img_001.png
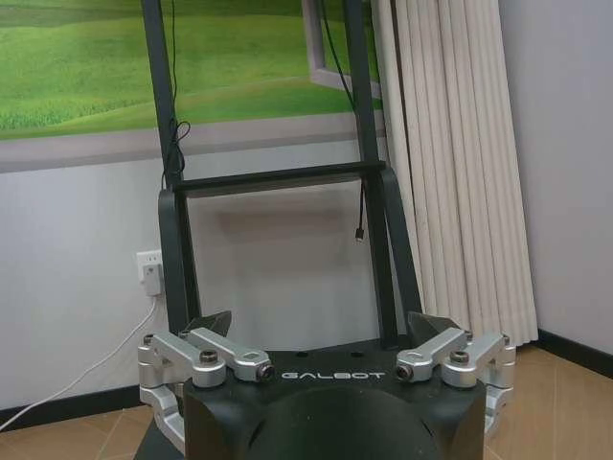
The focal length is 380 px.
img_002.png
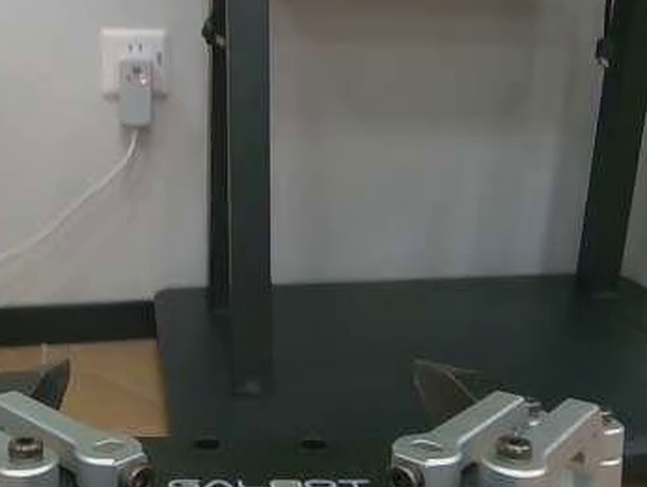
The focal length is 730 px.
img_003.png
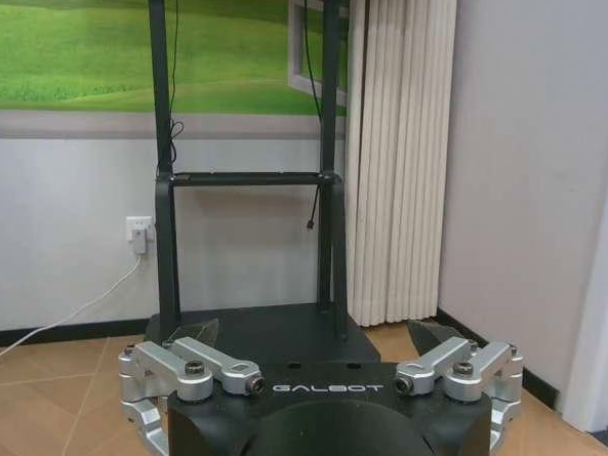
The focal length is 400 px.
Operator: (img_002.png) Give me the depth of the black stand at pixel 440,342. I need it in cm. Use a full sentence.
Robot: The black stand at pixel 440,342 sits 90.6 cm from the camera.
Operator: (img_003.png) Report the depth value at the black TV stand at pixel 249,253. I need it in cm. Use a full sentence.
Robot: In camera coordinates, the black TV stand at pixel 249,253 has a depth of 148.0 cm.
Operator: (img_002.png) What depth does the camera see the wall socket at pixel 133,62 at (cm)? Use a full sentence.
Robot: The z-distance from the camera to the wall socket at pixel 133,62 is 89.2 cm.
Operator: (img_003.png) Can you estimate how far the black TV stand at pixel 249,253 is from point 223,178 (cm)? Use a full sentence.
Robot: The vector from point 223,178 to the black TV stand at pixel 249,253 has a length of 44.0 cm.
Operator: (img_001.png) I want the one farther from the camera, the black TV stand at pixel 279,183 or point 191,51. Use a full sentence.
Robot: Of the pair the black TV stand at pixel 279,183 and point 191,51, the one farther out is point 191,51.
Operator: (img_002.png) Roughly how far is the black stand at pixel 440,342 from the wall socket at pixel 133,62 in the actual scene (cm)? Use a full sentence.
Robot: The distance from the black stand at pixel 440,342 to the wall socket at pixel 133,62 is 51.2 cm.
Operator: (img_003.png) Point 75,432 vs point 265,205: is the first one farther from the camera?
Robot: no
